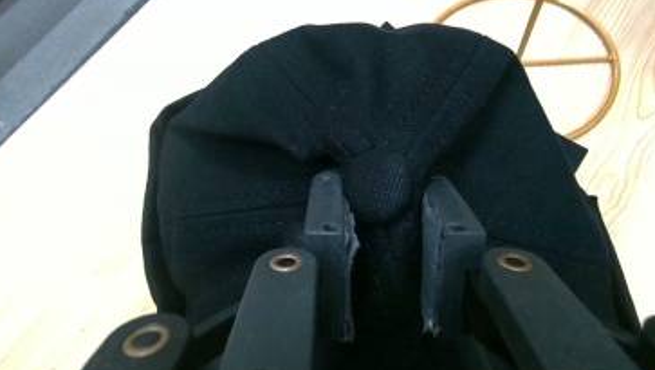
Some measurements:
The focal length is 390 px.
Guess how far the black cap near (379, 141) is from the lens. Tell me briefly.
In camera coordinates, the black cap near (379, 141) has a depth of 4.1 inches.
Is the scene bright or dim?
Bright
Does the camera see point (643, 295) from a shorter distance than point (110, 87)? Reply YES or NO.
YES
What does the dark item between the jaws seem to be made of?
Woven fabric
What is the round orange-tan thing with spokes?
A spoked ring, like a wheel
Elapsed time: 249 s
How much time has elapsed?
249 s
